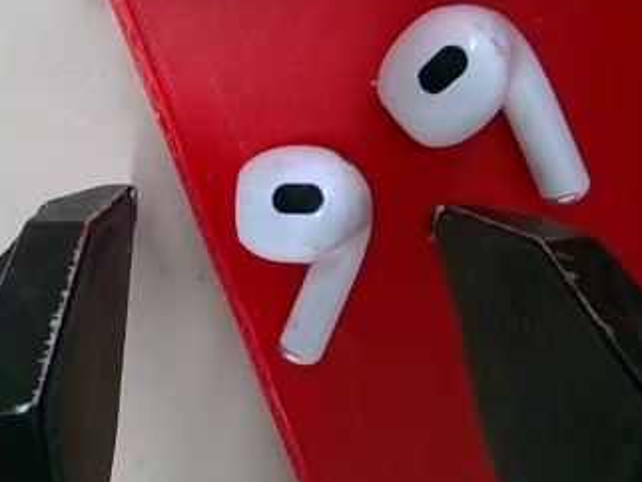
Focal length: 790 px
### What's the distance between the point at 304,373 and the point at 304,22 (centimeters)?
about 5 cm

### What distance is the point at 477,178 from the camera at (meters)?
about 0.11 m

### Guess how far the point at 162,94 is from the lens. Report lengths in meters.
about 0.10 m

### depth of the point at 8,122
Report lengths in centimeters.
about 11 cm

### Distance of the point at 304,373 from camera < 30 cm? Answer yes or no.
yes

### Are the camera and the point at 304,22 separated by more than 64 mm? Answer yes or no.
yes

